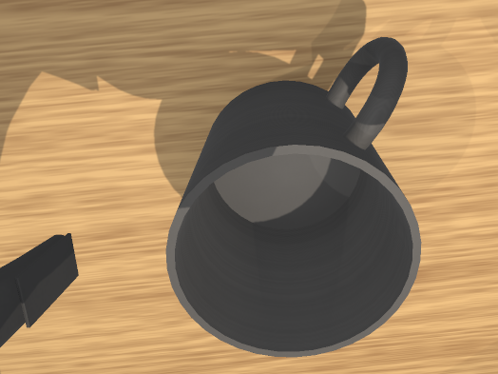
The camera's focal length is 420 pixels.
fingertips to the mug, forward component along the tool axis only?
[A] 13.7 cm [B] 7.5 cm [C] 4.1 cm
Answer: [A] 13.7 cm
fingertips to pixel (28, 187), forward component along the tool axis only?
[A] 7.5 cm [B] 13.1 cm
Answer: [B] 13.1 cm
Is pixel (28, 187) on the left or right of the gripper as seen in the photo?
[A] right [B] left
Answer: [B] left
